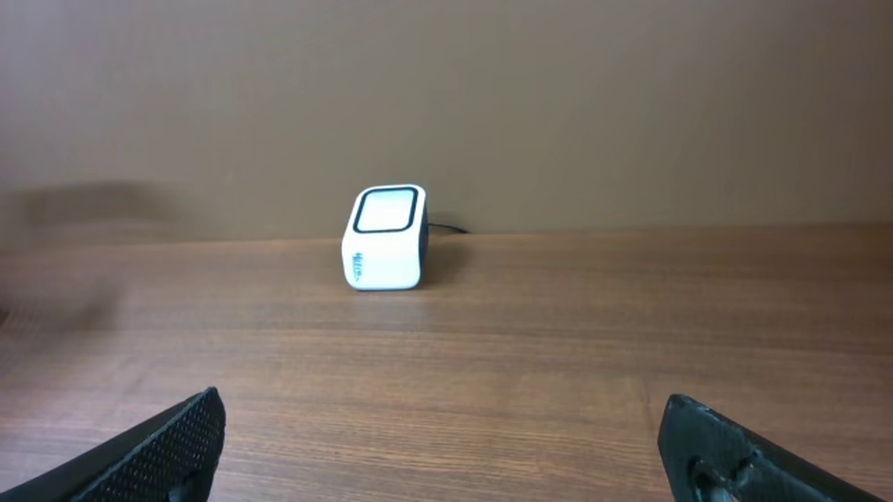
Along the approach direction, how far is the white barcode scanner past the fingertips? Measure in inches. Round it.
around 16 in
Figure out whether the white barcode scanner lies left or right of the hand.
left
